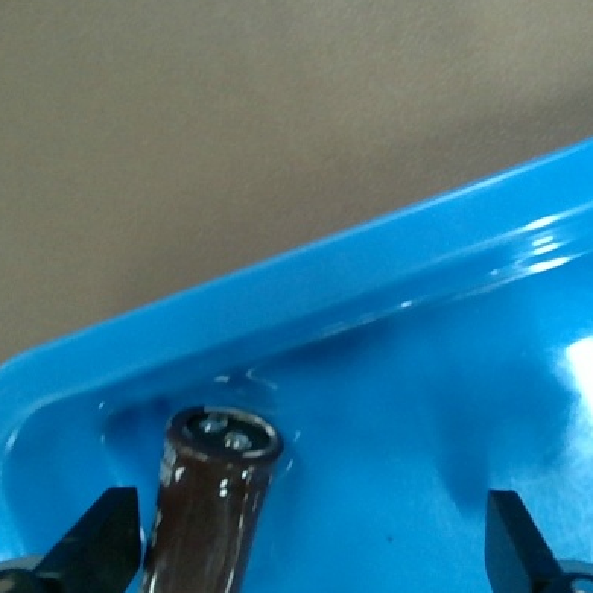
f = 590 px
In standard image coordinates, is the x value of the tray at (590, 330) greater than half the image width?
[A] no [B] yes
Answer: B
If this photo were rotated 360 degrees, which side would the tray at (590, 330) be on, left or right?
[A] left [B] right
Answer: B
